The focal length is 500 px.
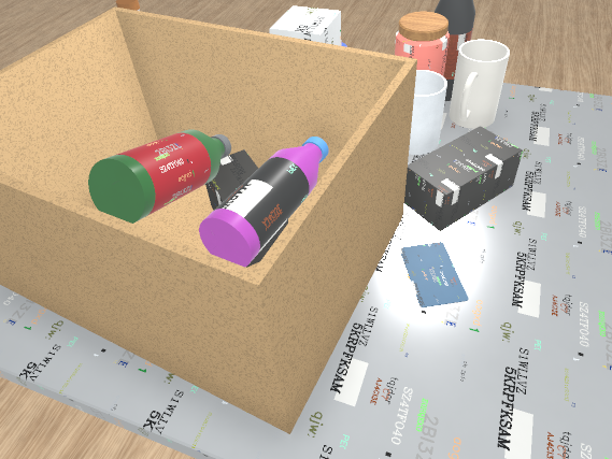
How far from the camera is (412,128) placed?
691 millimetres

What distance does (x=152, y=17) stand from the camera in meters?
0.593

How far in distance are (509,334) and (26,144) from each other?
1.860ft

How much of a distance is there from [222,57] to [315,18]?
142 millimetres

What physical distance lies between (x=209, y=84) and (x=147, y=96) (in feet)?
0.414

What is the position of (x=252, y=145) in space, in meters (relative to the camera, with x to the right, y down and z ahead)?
(-0.072, -0.113, 0.668)

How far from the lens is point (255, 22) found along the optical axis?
265.7 cm

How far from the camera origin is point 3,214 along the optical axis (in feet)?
1.423

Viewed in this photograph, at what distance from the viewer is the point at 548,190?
654 millimetres

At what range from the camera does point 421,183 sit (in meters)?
0.603

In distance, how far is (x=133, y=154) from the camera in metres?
0.465

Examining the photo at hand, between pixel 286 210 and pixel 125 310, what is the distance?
0.174 m

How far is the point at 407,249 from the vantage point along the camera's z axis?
60.1cm

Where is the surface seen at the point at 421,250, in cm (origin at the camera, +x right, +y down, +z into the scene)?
(13.7, 2.5, 59.8)

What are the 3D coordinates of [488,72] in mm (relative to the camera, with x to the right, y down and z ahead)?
(256, -220, 687)

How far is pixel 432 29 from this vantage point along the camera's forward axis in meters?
0.665
